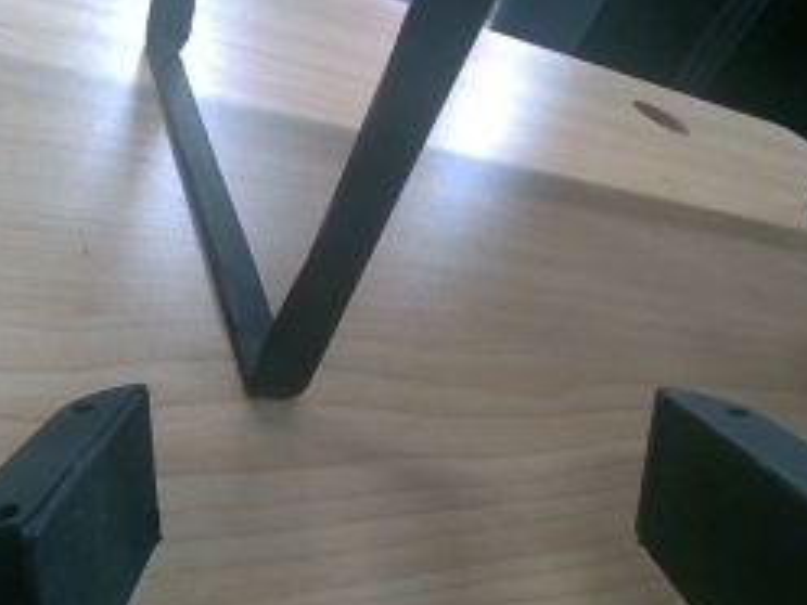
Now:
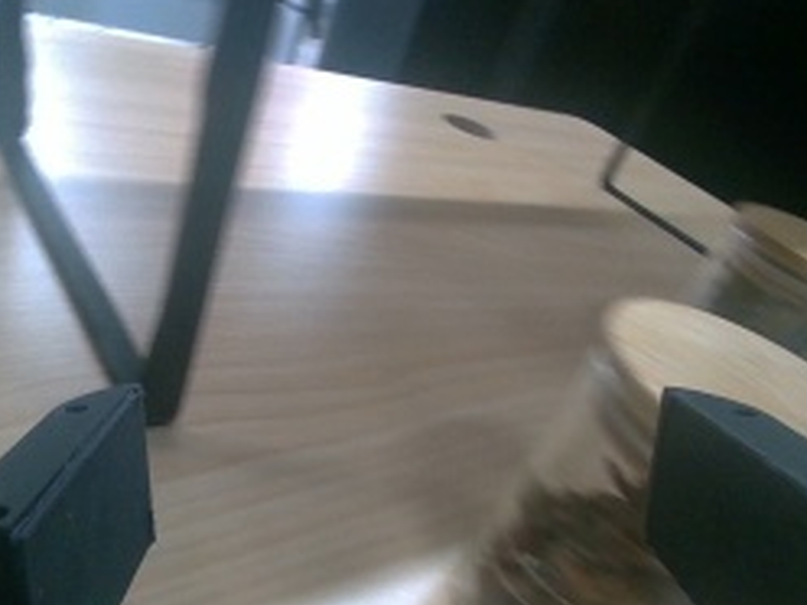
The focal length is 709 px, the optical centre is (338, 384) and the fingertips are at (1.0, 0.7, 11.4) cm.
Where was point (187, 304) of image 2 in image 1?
[339, 259]
